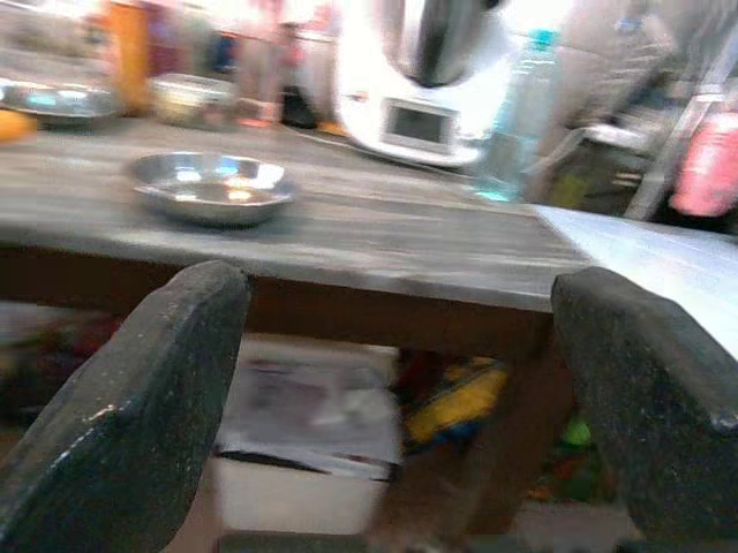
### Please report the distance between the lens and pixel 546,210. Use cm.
71.7 centimeters.

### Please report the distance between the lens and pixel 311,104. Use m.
0.877 meters.

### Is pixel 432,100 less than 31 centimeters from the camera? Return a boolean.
False

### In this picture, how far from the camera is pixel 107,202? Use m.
0.406 meters.

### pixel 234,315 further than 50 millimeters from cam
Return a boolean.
True

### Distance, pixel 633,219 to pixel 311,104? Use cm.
60.2 centimeters.

